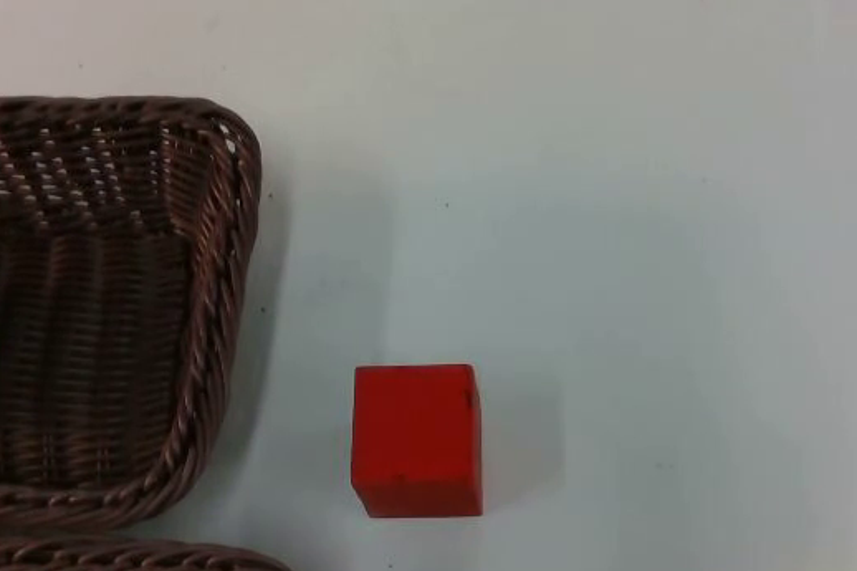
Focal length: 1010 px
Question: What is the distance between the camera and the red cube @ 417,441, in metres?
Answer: 0.390

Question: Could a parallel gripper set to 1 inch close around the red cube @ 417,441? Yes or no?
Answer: No.

